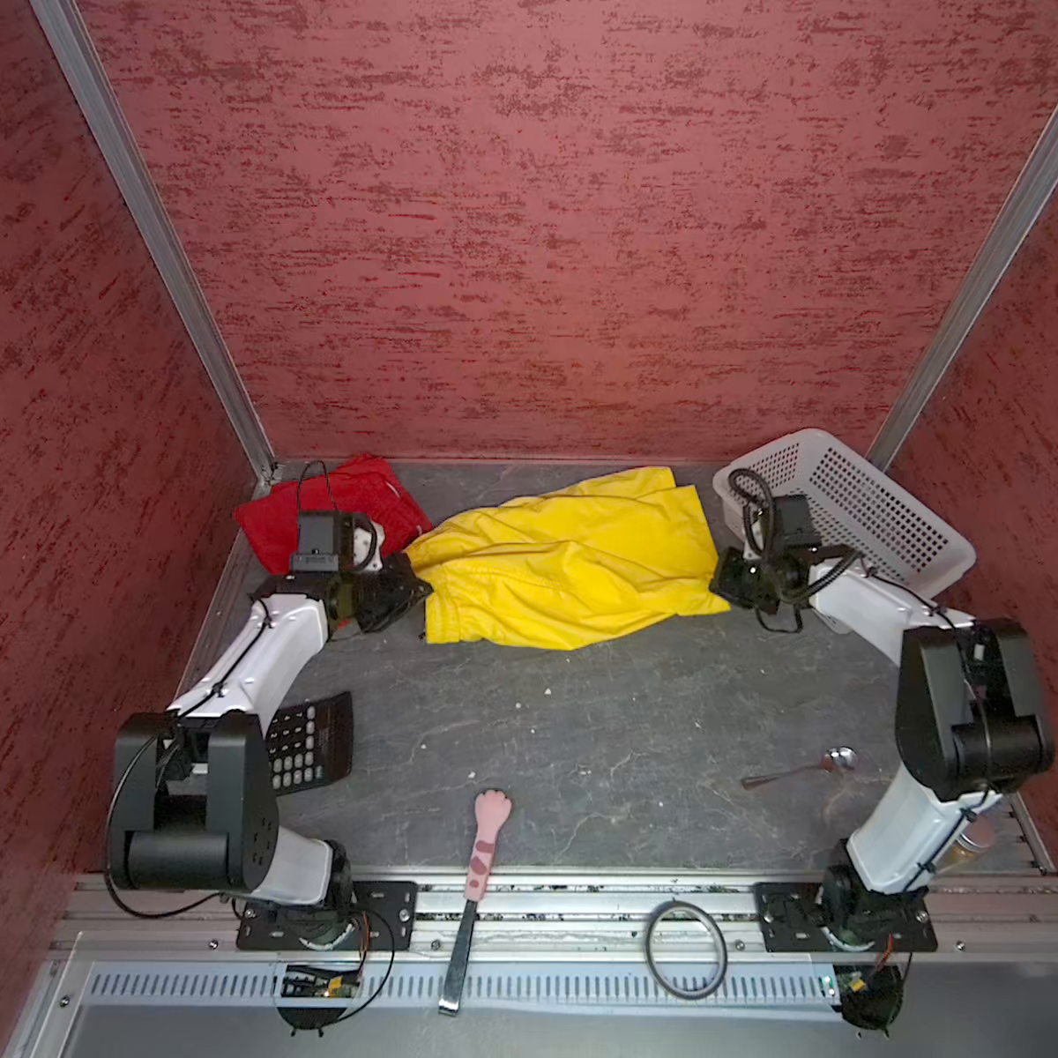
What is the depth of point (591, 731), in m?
0.904
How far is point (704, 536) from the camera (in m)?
1.077
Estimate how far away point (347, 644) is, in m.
0.989
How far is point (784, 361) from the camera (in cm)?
109.9
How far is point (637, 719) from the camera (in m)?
0.917
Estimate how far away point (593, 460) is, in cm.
127.8
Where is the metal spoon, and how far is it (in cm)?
(838, 760), 85.4 cm
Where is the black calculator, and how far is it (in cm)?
(328, 742), 86.0 cm
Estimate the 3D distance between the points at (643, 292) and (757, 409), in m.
0.338
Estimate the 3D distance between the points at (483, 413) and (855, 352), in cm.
65.7
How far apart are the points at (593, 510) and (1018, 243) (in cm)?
72.4
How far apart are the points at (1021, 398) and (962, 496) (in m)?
0.186
